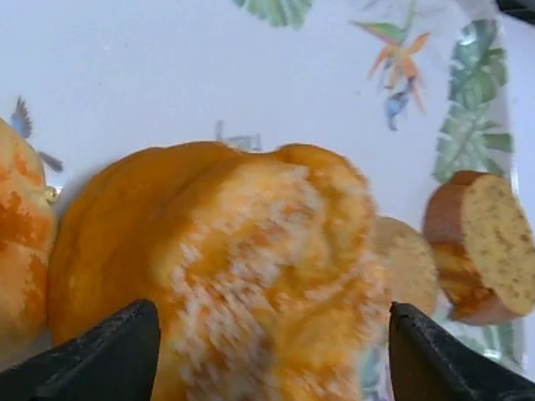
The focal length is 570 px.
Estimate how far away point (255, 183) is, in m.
0.170
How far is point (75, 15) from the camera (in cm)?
23.6
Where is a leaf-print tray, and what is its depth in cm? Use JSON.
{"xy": [120, 25], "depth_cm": 24.7}
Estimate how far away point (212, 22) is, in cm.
27.6
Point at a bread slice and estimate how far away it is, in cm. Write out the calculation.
Location: (475, 229)
Opposite edges: (456, 172), (507, 319)
Apparent span = √((507 - 456)² + (319 - 172)²) = 156 px
Real span ≈ 10.5 cm
Depth = focal length × real span / apparent span = 570 × 10.5 / 156 = 38.4 cm
